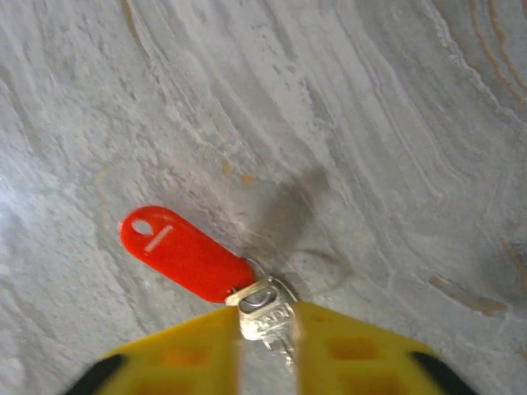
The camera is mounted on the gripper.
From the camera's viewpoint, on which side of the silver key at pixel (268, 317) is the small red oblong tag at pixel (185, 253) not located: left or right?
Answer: right
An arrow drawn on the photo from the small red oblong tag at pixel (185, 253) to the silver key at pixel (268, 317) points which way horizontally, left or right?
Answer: right
